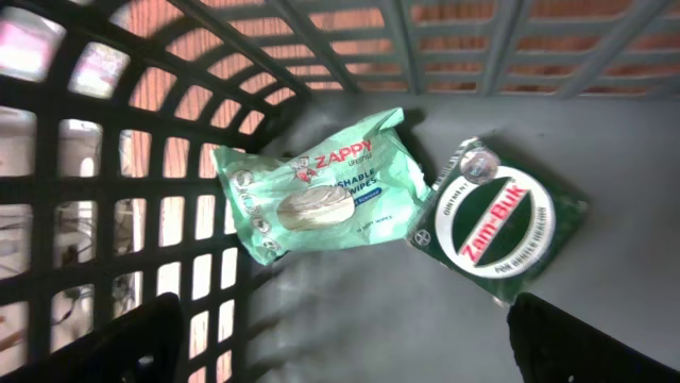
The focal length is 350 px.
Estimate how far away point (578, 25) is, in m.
0.108
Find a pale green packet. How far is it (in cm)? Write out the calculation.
Location: (338, 198)
Edge pixels: (232, 210), (419, 168)
Size in pixels = √((419 − 232)² + (210 − 168)²) = 192 px
Physical size ≈ 11.2 cm
Depth = focal length × physical size / size in pixels = 350 × 11.2 / 192 = 20.4 cm
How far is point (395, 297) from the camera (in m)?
0.214
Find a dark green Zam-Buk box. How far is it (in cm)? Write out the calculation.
Location: (502, 216)
Edge pixels: (437, 181), (554, 255)
Size in pixels = √((554 − 437)² + (255 − 181)²) = 138 px
Physical size ≈ 6.7 cm
Depth = focal length × physical size / size in pixels = 350 × 6.7 / 138 = 17.0 cm
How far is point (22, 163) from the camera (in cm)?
11.8
